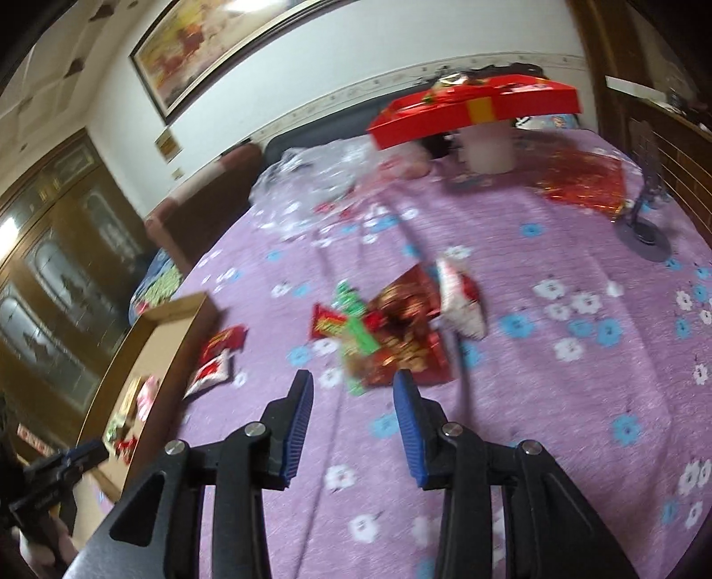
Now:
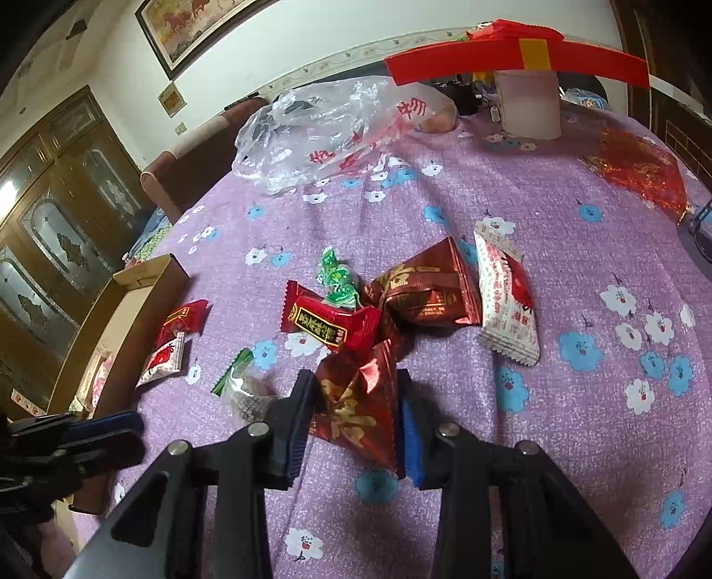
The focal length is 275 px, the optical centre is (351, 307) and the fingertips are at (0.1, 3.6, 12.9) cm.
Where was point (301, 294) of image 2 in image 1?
[323, 312]
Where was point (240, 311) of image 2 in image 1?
[274, 330]
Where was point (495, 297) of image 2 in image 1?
[449, 296]
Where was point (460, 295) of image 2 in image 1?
[427, 298]
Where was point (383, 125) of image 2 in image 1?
[370, 181]
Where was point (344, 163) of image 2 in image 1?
[342, 213]
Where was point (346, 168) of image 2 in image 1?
[344, 217]
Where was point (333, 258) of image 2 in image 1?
[346, 287]
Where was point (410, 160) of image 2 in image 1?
[393, 207]
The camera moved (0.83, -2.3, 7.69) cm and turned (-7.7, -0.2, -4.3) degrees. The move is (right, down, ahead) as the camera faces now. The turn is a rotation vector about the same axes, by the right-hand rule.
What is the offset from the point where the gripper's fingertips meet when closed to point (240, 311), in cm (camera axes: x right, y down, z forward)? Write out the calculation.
Match in image 1: (274, 330)
Lens distortion: too large to triangulate
Depth by eye ≈ 20.9 cm
Right of the camera ≈ -8.9 cm
Down from the camera ≈ 0.3 cm
Offset = (right, down, depth) - fingertips = (-8.9, 0.3, 20.9) - (0.1, 3.6, 12.9) = (-9.0, -3.3, 8.0) cm
Would the fingertips close on that exact spot? no
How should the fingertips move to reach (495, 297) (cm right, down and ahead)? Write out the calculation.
Match in image 1: (449, 296)
Lens distortion: too large to triangulate
Depth by eye ≈ 11.1 cm
Right of the camera ≈ 6.5 cm
Down from the camera ≈ -0.5 cm
Offset = (right, down, depth) - fingertips = (6.5, -0.5, 11.1) - (0.1, 3.6, 12.9) = (6.4, -4.1, -1.8) cm
Would the fingertips close on that exact spot? no
